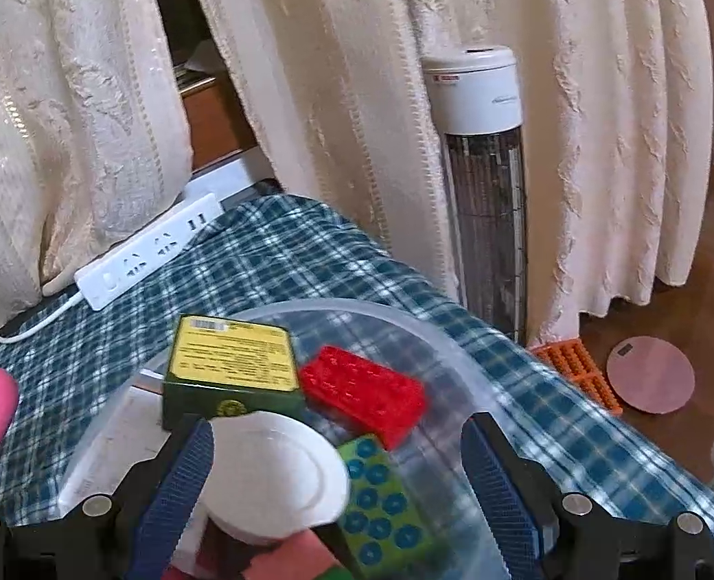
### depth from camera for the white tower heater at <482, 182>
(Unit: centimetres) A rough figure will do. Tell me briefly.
53 cm from the camera.

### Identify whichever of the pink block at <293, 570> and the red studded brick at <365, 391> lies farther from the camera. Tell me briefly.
That would be the red studded brick.

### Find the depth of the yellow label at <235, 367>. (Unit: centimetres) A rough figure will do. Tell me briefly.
It's 19 cm away.

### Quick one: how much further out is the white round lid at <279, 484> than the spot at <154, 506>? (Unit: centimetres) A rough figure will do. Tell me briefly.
It's 8 cm deeper.

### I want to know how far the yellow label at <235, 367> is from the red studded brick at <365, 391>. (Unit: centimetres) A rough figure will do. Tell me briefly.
About 6 cm.

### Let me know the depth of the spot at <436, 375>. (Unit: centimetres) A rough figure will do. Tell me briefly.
It's roughly 22 cm from the lens.

